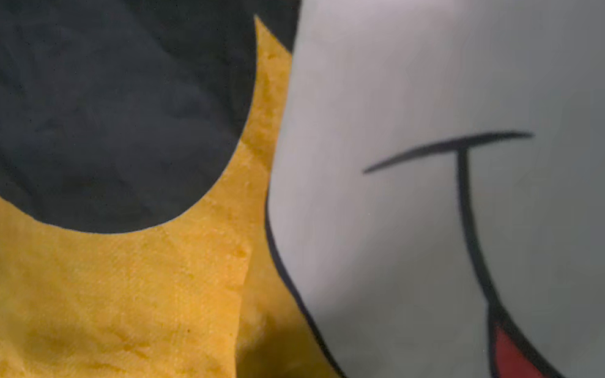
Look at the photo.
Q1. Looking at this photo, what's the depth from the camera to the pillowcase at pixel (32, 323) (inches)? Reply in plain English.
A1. From the viewpoint of this photo, the pillowcase at pixel (32, 323) is 6 in away.

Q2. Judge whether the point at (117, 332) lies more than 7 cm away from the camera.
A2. Yep

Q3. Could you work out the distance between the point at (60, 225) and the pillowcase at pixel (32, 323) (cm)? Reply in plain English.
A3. Between the point at (60, 225) and the pillowcase at pixel (32, 323), the distance is 5 cm.

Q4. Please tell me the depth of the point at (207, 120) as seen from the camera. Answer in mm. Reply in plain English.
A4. The point at (207, 120) sits 127 mm from the camera.

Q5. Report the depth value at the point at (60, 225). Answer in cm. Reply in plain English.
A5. Along the camera's viewing axis, the point at (60, 225) is 14 cm out.

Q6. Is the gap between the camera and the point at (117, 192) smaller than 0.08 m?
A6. Nope

